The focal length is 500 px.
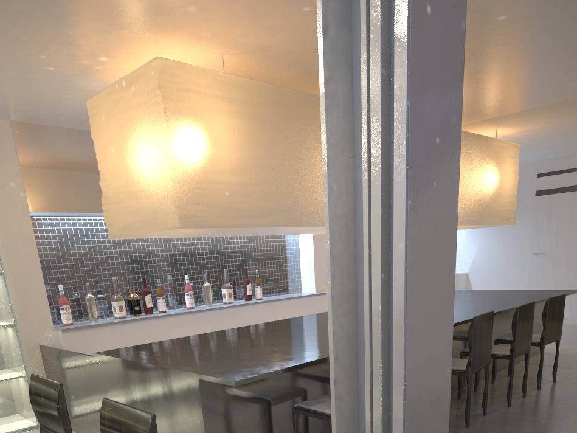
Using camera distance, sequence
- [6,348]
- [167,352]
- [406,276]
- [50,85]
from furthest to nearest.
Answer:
[6,348], [50,85], [167,352], [406,276]

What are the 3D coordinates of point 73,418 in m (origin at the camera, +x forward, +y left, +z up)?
(1.96, 0.91, -0.79)

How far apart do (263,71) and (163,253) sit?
1.20 metres

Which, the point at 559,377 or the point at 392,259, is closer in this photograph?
the point at 392,259

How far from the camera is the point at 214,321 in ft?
8.88

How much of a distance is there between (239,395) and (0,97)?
52.9 inches

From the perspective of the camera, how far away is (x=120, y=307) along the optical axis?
2.44 m

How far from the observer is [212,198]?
1.63 meters

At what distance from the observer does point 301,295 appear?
318 centimetres

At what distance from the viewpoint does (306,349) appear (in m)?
1.56

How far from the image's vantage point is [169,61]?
1583 millimetres

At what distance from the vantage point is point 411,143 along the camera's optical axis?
79cm

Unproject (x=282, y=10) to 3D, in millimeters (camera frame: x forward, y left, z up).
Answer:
(1524, 16, 465)

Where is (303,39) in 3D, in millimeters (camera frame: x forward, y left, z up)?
(1706, -40, 454)

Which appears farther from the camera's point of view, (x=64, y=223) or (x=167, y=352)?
(x=64, y=223)

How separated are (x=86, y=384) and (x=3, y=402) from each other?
48 cm

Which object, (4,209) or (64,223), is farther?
(64,223)

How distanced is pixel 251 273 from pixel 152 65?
1.76 meters

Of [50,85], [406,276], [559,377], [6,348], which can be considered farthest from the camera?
[559,377]

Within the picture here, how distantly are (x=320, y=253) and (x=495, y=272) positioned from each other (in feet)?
6.28

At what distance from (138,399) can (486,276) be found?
3.77 m

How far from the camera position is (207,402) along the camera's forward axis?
50.9 inches

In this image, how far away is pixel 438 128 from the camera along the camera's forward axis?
2.76 feet
